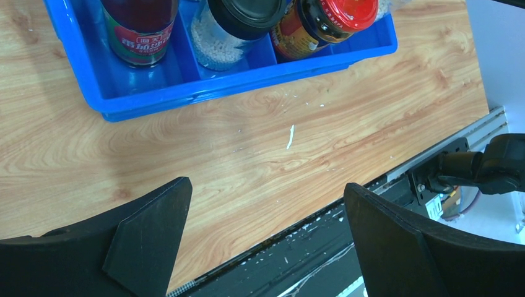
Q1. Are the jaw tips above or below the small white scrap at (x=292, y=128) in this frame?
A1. In the frame, the jaw tips are below the small white scrap at (x=292, y=128).

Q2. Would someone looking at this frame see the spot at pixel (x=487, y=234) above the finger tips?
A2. No.

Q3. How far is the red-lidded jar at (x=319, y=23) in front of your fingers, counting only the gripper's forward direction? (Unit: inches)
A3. 6.1 inches along the approach axis.

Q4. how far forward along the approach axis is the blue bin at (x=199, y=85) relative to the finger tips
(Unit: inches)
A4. Roughly 3.8 inches ahead of the tips.

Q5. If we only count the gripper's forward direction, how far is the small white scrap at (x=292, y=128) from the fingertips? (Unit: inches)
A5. Approx. 6.8 inches.

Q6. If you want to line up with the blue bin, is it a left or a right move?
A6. Left, judging by the image.

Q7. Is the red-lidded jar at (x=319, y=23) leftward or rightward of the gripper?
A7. For the red-lidded jar at (x=319, y=23), it's right.

